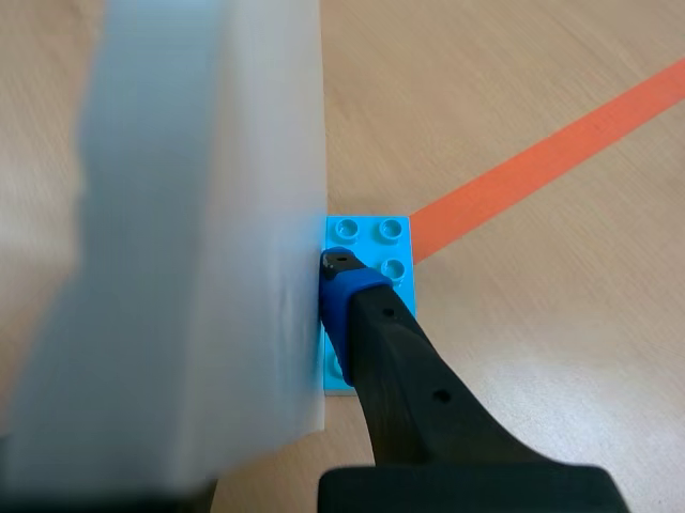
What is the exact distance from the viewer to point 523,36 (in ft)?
0.827

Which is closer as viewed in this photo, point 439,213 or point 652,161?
point 439,213

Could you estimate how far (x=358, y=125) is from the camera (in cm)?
21.5

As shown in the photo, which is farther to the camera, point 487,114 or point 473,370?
point 487,114

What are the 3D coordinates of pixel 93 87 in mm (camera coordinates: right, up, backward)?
(-131, 86, -212)

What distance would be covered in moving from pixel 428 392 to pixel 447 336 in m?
0.108

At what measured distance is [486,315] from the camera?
0.177 metres

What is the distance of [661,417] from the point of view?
0.164 m

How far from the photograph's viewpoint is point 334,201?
0.195 m

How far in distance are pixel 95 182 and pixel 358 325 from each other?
14.0 centimetres

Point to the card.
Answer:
(194, 268)

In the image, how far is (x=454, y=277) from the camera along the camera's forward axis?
183 mm

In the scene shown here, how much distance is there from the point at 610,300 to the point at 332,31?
206 millimetres

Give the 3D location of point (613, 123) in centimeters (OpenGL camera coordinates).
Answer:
(14.5, 7.2, -22.7)

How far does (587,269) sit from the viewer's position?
18.9 centimetres

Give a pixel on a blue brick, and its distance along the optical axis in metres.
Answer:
(369, 238), 0.155 metres

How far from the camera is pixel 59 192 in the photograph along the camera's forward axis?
189 millimetres

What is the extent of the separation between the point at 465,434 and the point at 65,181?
0.206 m

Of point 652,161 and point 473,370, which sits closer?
point 473,370
